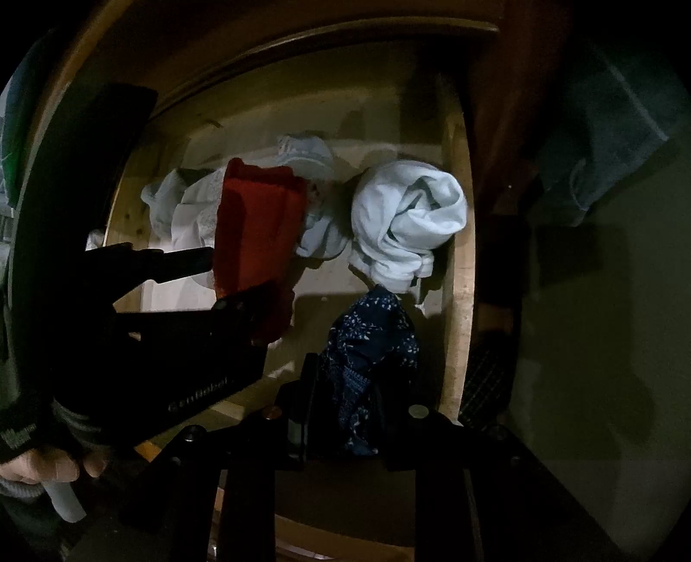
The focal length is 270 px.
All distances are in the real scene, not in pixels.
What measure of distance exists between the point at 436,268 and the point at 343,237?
7.1cm

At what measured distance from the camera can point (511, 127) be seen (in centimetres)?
10.1

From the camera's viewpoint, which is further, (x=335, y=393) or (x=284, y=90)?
(x=284, y=90)

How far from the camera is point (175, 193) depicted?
0.732 ft

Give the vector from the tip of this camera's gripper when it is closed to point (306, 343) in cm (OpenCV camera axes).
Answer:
(-3.1, 0.3, 7.7)

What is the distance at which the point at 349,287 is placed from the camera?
0.655 feet

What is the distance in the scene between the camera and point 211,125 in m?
0.260

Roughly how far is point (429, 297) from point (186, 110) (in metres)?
0.330

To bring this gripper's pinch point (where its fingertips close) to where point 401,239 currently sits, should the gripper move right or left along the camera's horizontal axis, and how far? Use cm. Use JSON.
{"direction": "right", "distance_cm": 2.6}

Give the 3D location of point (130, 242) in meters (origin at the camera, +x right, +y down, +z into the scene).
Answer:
(-0.270, -0.064, 0.251)

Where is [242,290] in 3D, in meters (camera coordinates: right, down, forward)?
(-0.052, -0.001, 0.130)

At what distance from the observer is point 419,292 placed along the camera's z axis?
185 millimetres

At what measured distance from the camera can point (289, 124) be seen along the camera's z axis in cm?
23.2

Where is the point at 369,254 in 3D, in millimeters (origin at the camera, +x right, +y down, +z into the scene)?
(13, -21, 144)

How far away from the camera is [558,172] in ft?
0.333

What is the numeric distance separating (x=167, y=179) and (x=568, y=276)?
412mm

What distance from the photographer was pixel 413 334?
4.68 inches

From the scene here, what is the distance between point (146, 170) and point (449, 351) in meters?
0.389

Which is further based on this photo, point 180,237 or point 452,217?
point 180,237

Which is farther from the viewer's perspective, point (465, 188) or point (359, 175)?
point (359, 175)

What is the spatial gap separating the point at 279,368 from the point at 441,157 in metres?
0.220

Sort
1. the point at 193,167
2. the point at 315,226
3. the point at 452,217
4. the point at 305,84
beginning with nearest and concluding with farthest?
the point at 452,217, the point at 315,226, the point at 305,84, the point at 193,167

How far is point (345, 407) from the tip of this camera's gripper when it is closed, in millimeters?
30

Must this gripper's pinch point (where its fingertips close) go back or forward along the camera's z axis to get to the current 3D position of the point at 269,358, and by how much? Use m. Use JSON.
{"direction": "forward", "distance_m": 0.085}

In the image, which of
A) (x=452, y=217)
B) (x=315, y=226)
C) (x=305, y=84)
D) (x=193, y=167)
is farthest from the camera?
(x=193, y=167)

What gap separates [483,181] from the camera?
0.518ft

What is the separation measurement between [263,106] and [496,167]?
25.0cm
